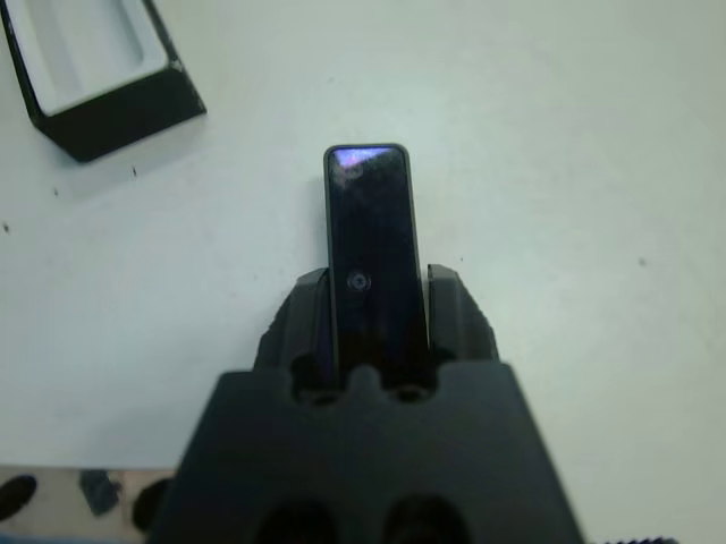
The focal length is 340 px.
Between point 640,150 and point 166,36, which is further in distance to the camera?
point 640,150

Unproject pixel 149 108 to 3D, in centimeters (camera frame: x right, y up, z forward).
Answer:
(-7.7, 6.3, 11.4)

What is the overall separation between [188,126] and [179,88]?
0.55 inches

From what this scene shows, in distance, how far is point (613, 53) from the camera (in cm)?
14.4

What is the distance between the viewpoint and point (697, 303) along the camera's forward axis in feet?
0.400

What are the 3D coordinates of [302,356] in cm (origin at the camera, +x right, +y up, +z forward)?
(-1.6, -1.5, 7.5)

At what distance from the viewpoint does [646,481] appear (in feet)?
0.350

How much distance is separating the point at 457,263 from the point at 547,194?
4.6 cm

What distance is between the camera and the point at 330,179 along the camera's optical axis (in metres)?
0.104

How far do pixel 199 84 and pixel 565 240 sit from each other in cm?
15.1

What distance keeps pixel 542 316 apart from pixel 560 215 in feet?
0.131

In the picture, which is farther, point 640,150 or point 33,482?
point 640,150

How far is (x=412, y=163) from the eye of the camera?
12.7 centimetres

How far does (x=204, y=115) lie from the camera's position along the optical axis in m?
0.127

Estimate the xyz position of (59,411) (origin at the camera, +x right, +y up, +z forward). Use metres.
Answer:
(-0.098, -0.038, 0.102)

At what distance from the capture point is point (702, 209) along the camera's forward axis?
0.131m

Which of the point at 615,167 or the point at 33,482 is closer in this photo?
the point at 33,482

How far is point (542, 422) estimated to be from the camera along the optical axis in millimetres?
109

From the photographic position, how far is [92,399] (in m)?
0.104

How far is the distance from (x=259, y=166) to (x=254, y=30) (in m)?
0.061
